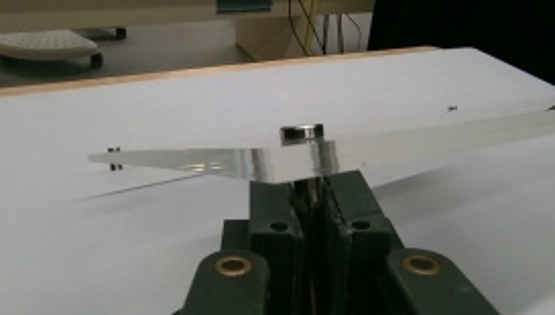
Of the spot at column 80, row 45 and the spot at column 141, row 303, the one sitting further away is the spot at column 80, row 45.
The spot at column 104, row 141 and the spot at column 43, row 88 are 4.6 inches apart.
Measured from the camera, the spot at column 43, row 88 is 15.9 inches away.
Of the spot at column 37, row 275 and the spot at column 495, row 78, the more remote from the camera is the spot at column 495, row 78.
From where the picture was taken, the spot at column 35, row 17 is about 47.9 inches away.
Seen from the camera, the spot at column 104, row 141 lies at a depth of 13.4 inches.
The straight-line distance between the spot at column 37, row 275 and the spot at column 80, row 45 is 66.5 inches.
